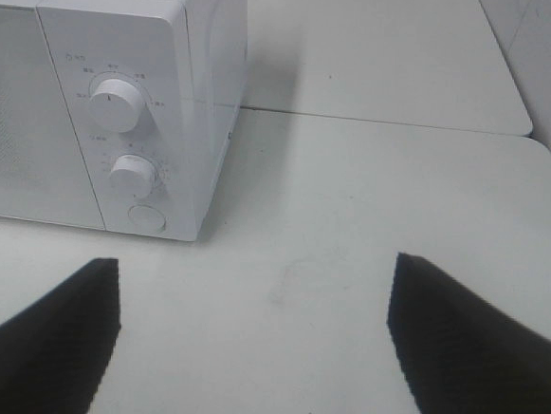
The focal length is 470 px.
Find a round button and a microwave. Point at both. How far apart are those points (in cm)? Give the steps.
Round button: at (117, 104), depth ~ 33.4 cm
Microwave: at (100, 67), depth ~ 33.6 cm
Offset across the image ~ 2.9 cm
Depth offset = 33.6 - 33.4 = 0.2 cm
Straight-line distance = sqrt(offset across the image**2 + depth offset**2) = sqrt(2.9**2 + 0.2**2) = 2.9 cm
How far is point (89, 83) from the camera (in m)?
0.346
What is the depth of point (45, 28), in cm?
32.1
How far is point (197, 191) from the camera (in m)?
0.433
